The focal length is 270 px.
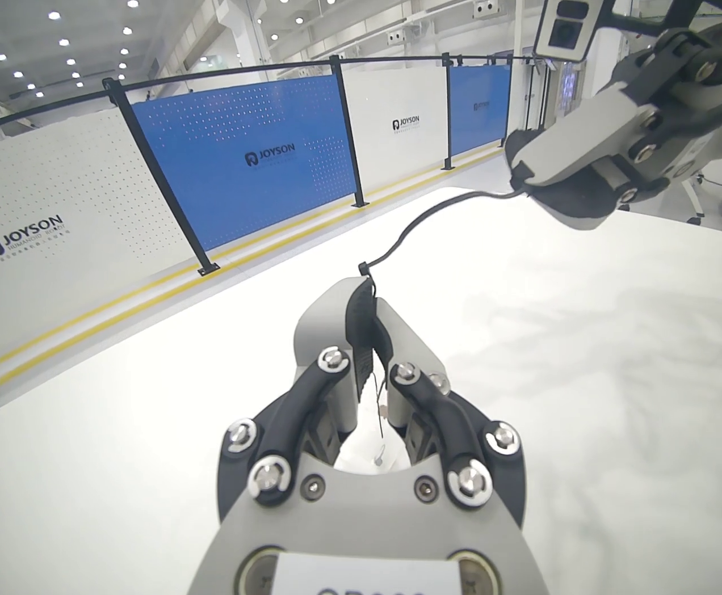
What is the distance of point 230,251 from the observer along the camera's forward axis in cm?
202.3

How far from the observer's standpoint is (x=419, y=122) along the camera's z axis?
268.0 centimetres

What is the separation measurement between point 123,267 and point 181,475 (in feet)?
6.430

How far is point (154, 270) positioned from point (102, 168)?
62.8 centimetres

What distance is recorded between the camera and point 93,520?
7.41 inches

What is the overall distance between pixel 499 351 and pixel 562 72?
5.051 m

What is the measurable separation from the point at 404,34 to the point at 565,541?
19.005 feet

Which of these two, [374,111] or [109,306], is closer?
[109,306]

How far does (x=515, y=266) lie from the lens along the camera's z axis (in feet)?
1.215

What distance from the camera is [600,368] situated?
0.226 meters

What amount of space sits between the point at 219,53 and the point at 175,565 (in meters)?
4.627

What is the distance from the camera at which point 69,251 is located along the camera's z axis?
4.670 feet

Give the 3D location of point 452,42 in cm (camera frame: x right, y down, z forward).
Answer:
(139.7, -392.5, 392.3)

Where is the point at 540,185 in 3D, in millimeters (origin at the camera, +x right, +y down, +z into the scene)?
(76, -48, 111)

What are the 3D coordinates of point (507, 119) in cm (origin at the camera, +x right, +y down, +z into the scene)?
(191.6, -233.0, 340.4)

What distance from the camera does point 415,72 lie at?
7.978 ft

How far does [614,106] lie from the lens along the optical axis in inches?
3.68

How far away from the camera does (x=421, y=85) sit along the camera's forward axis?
2.522 metres

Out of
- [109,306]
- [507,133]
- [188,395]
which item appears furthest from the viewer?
[507,133]

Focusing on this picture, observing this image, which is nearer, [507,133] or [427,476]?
[427,476]

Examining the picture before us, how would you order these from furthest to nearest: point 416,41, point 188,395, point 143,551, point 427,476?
point 416,41 → point 188,395 → point 143,551 → point 427,476

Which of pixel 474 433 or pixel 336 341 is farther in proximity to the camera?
pixel 336 341

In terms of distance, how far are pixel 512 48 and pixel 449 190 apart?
479.7cm
